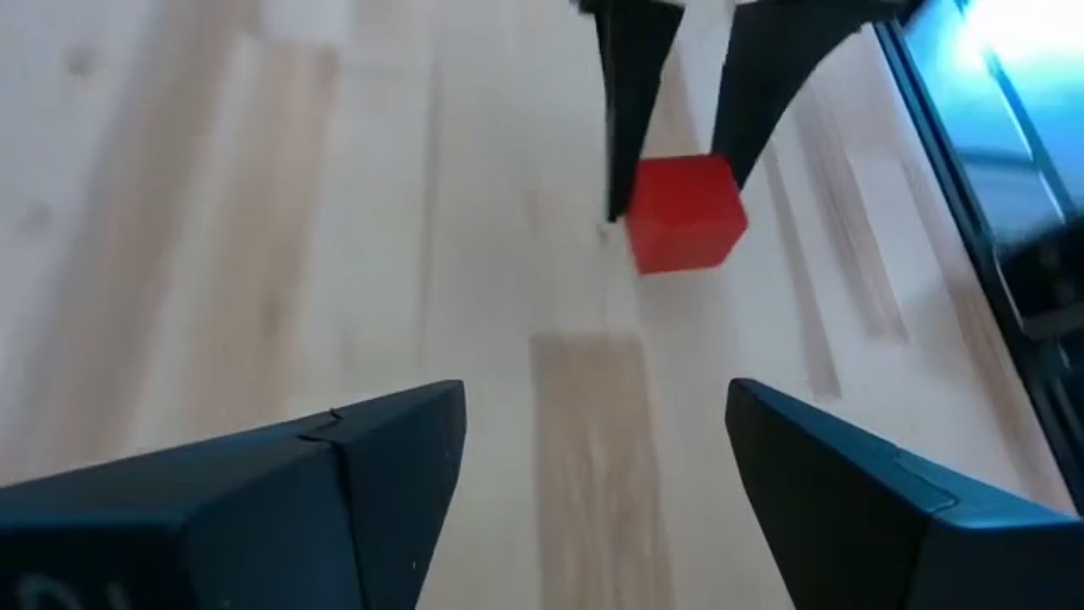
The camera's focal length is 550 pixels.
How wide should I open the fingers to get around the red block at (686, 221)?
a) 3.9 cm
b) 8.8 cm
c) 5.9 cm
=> a
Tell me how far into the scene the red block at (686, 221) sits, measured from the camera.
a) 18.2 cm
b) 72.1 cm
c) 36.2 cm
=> a
